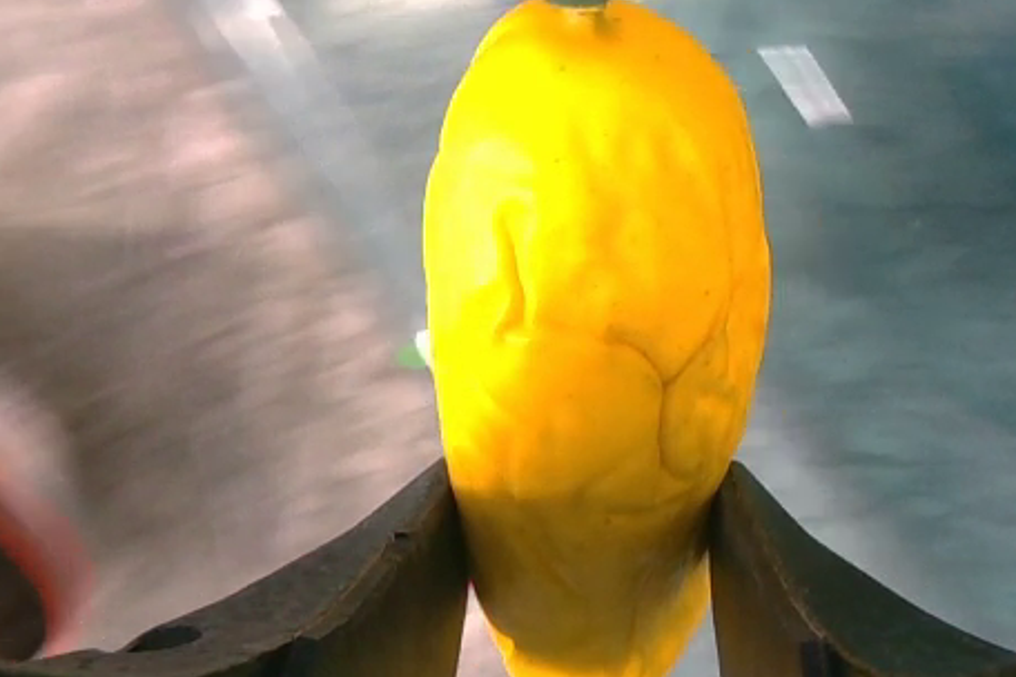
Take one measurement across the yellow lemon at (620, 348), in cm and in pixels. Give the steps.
Real size ≈ 4.3 cm
Edges: (433, 362), (762, 339)
Size in the image = sqrt((762 - 433)^2 + (362 - 339)^2) = 330 px
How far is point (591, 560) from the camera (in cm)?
12.3
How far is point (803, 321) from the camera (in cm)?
24.4
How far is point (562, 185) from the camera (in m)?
0.094
